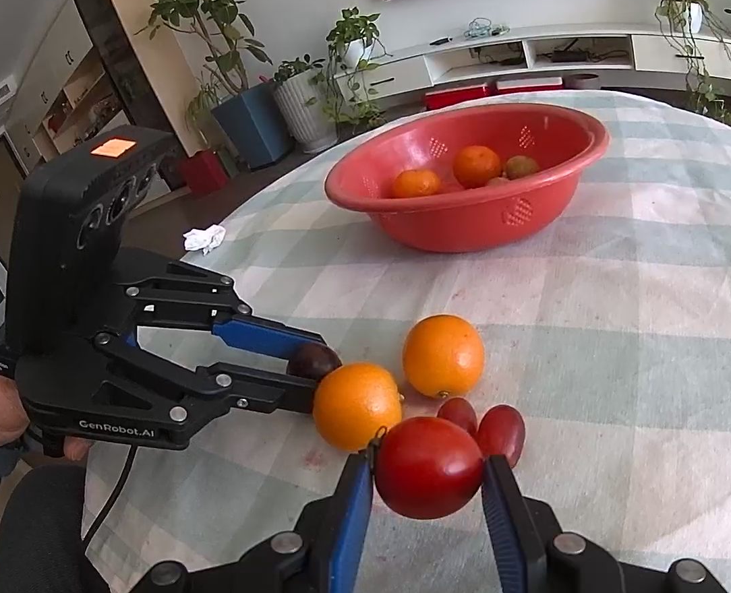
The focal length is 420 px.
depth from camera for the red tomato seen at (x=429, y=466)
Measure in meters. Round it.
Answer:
0.10 m.
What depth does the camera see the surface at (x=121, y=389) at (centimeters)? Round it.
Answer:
15 cm.
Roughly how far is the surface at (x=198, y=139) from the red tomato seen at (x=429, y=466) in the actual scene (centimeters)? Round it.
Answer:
332 cm.
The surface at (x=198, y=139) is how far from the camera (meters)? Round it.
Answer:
2.86 m.
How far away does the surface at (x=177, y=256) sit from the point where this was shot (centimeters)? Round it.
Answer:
209 cm.
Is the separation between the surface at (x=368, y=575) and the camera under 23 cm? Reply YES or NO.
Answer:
YES.
